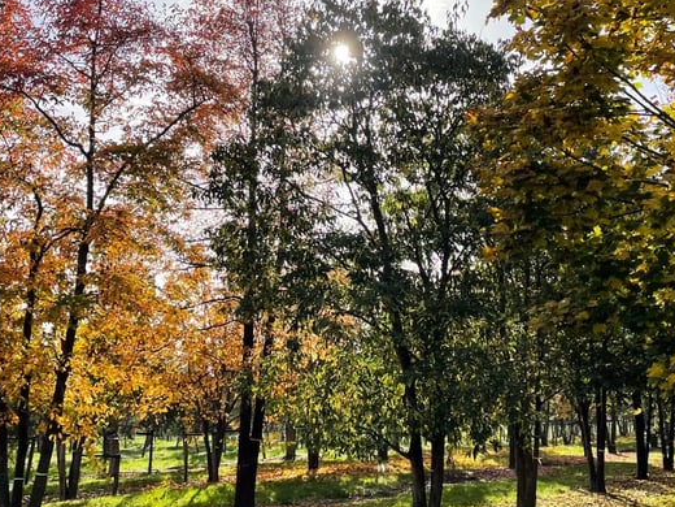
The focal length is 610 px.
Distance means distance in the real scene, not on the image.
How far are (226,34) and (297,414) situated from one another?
12.3 meters

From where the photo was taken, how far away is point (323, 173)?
12850mm

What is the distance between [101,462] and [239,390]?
329 cm

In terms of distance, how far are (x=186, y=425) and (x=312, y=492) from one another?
8.88 metres

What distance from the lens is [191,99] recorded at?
15568 millimetres

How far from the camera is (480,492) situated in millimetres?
23172

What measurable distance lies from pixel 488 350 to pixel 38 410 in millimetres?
9768

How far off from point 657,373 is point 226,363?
1424 centimetres

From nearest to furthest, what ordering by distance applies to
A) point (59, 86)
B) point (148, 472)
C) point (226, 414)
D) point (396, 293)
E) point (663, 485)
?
point (396, 293) → point (59, 86) → point (663, 485) → point (226, 414) → point (148, 472)

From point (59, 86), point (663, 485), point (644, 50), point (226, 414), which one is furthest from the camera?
point (226, 414)

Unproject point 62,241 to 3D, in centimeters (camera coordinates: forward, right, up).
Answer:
(1439, -628, 30)

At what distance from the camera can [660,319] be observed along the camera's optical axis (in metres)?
7.13

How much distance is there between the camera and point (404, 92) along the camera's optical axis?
38.2ft

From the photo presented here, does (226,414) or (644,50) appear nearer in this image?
(644,50)

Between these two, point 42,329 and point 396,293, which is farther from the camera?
point 42,329

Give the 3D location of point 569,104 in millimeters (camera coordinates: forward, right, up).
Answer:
(7124, 2777, 1780)

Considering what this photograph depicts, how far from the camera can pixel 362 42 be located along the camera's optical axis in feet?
38.6

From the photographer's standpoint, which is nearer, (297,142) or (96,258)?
(297,142)

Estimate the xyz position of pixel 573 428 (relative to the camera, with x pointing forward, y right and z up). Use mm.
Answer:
(79285, 30630, -22584)

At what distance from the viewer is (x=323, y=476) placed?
29.8m

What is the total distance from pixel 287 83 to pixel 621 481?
74.6 feet

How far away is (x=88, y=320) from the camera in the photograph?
547 inches

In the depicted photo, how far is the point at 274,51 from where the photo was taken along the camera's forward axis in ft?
60.8
